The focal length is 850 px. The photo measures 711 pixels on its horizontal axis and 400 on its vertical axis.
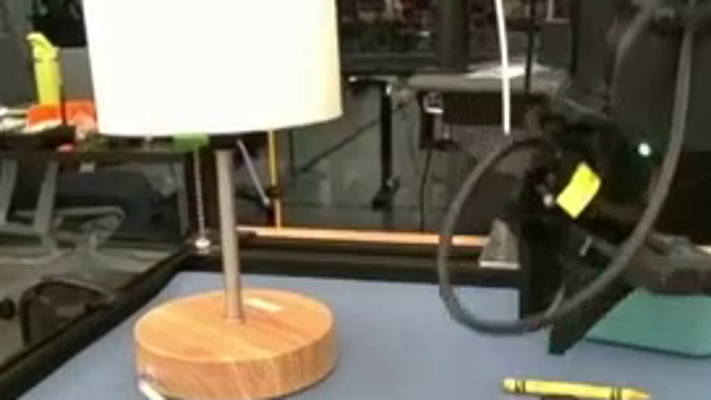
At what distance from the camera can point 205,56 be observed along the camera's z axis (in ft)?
1.58

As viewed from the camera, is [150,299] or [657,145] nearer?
[657,145]

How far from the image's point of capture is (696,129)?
39.1cm

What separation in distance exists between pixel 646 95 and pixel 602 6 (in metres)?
0.07

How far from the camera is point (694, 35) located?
0.38 metres

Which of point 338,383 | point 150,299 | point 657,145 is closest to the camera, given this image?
point 657,145

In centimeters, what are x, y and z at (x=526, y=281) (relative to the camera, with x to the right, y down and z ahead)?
(10.8, 5.2, 53.2)

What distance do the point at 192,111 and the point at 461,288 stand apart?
0.34 m

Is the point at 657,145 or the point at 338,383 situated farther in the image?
the point at 338,383

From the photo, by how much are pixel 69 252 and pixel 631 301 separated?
293.7cm

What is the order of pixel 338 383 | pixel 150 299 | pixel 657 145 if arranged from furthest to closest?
pixel 150 299
pixel 338 383
pixel 657 145

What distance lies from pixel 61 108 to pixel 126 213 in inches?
36.93

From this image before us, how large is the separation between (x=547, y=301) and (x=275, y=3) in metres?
0.25

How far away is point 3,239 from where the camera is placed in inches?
130.04

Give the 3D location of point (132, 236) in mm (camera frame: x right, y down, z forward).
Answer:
(-865, 147, 3287)

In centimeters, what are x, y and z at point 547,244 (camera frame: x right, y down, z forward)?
(11.9, 2.8, 52.4)

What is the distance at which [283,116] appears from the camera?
1.639 feet

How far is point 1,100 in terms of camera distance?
98.21 inches

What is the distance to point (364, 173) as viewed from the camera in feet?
11.28

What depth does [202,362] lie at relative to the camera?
0.53 metres

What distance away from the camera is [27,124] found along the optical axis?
229.1 cm

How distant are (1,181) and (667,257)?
289.2cm
